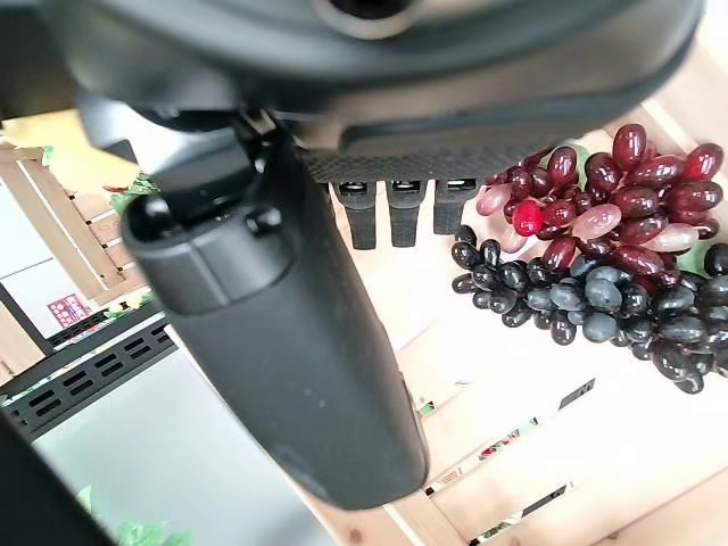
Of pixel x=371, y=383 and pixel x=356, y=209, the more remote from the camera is pixel x=356, y=209.
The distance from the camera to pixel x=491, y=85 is 1.8 inches.
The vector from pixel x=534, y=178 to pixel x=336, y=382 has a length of 8.3 inches.
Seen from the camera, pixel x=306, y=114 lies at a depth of 2.0 inches.
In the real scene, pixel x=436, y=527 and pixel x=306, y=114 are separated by 12.0 inches, point to point.
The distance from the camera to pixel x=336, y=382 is 3.1 inches.
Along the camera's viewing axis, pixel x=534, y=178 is 8.9 inches out.
